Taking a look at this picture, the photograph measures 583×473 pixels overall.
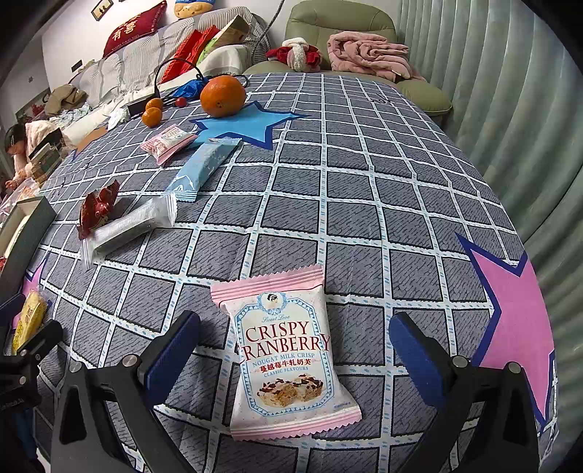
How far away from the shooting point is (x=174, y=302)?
11.6 cm

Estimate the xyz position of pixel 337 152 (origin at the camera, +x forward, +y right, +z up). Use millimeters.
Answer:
(200, 42, 92)

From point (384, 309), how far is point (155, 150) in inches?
10.52

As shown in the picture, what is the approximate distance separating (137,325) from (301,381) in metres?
0.100

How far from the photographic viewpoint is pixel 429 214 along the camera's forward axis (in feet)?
0.513

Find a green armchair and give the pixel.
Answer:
[338,22]

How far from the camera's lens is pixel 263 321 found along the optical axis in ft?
0.327

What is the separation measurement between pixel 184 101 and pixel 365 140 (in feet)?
1.112

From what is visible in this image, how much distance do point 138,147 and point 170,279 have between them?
9.44 inches

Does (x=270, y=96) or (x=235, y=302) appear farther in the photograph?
(x=270, y=96)

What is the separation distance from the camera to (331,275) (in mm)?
127

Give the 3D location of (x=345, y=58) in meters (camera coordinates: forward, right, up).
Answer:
(0.837, 0.272, 0.995)

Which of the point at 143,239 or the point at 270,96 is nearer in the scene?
the point at 143,239

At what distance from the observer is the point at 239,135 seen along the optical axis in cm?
21.9

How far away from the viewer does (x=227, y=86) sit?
22.3cm

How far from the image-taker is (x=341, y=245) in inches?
5.43

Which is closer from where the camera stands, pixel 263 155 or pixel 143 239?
pixel 143 239

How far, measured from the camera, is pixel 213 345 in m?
0.103
